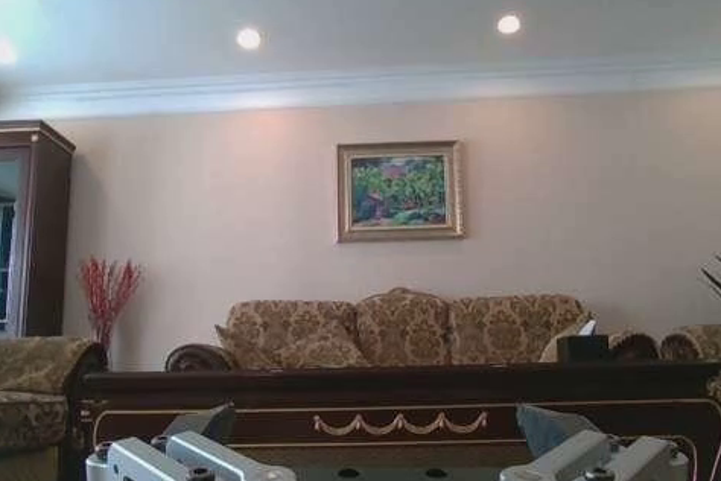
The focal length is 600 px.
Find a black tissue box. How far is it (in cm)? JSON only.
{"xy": [574, 347], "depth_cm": 175.1}
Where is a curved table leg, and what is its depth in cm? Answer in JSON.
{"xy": [692, 423], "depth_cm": 152.2}
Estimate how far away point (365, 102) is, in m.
3.96
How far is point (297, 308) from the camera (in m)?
3.47
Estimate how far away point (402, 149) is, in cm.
387.6
